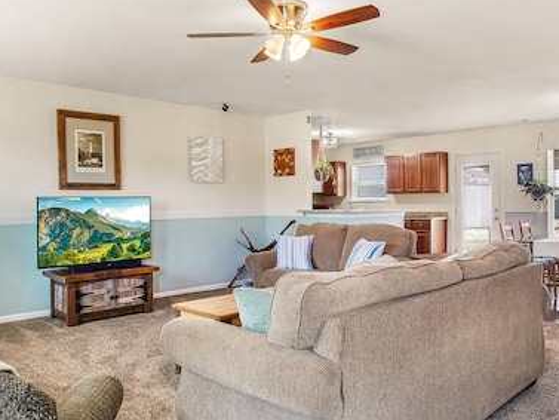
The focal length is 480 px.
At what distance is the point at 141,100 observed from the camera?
573 centimetres

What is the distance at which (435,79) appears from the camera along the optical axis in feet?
16.4

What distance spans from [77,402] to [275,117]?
5923 millimetres

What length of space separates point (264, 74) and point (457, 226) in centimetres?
523

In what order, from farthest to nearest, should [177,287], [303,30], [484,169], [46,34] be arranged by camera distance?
[484,169]
[177,287]
[46,34]
[303,30]

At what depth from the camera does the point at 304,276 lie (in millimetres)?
1746

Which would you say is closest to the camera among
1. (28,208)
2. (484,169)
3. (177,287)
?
(28,208)

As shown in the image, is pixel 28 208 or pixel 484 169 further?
pixel 484 169

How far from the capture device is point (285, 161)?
6775 millimetres

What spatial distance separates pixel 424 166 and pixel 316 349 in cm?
752

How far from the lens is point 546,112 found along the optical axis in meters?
6.72

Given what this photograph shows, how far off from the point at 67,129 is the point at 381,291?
4.35 m

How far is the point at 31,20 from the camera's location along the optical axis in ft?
10.8

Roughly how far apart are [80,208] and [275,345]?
364cm

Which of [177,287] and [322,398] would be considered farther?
[177,287]

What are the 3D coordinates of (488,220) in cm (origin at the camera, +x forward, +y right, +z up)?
(820, 356, -18)

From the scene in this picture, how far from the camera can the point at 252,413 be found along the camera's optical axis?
6.00ft

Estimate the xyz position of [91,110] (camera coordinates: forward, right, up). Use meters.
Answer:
(5.29, -2.05, 1.08)

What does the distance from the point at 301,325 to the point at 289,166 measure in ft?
16.9

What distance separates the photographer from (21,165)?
15.8ft

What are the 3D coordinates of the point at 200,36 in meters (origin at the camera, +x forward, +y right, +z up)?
(3.03, -0.49, 1.08)

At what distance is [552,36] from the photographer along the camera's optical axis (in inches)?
145

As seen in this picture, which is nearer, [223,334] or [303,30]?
[223,334]
